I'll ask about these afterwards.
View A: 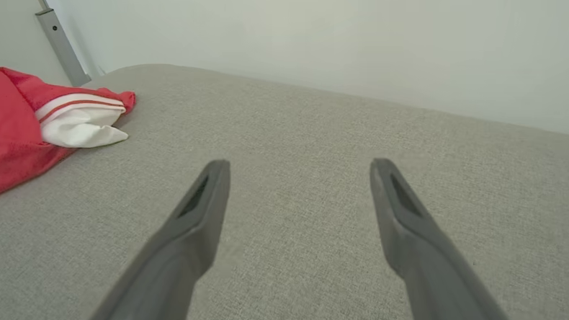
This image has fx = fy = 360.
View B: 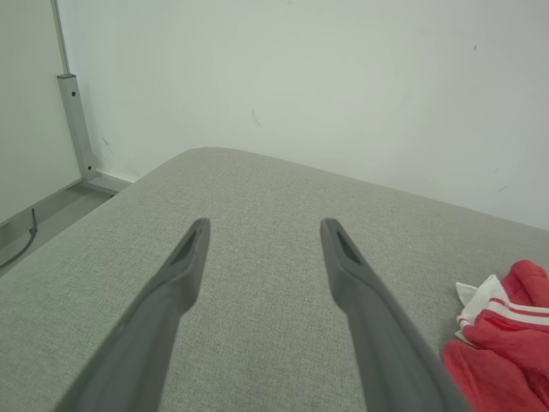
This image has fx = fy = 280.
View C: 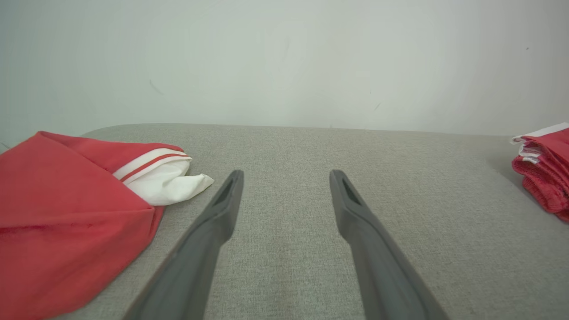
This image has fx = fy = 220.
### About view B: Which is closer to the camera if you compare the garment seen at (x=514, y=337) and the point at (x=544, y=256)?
the garment seen at (x=514, y=337)

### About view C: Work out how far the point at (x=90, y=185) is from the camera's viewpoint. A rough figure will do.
16 centimetres

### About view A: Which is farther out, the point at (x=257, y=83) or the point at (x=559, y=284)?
the point at (x=257, y=83)

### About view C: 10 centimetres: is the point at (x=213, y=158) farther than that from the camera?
yes

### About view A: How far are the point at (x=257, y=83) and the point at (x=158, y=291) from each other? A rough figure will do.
43 centimetres

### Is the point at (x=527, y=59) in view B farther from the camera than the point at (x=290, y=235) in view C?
yes

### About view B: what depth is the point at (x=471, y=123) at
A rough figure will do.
54 centimetres

